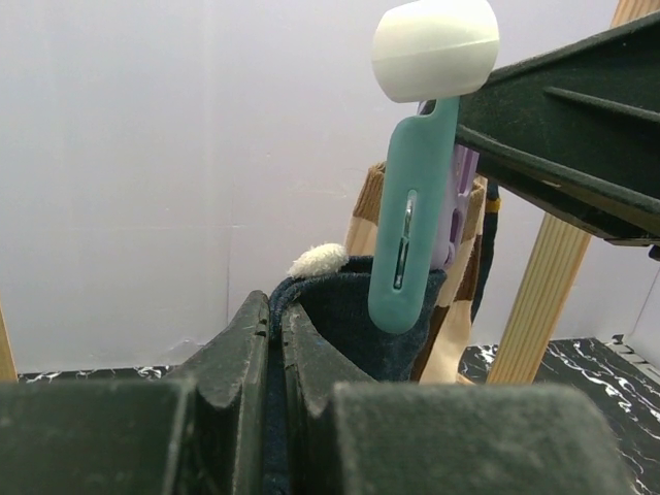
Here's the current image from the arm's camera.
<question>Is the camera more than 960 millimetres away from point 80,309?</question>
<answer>No</answer>
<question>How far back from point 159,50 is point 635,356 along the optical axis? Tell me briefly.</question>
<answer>By about 381 millimetres.</answer>
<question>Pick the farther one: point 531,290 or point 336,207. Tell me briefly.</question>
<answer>Point 336,207 is farther.</answer>
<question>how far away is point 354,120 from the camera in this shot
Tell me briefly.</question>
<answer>Roughly 634 millimetres from the viewpoint.</answer>
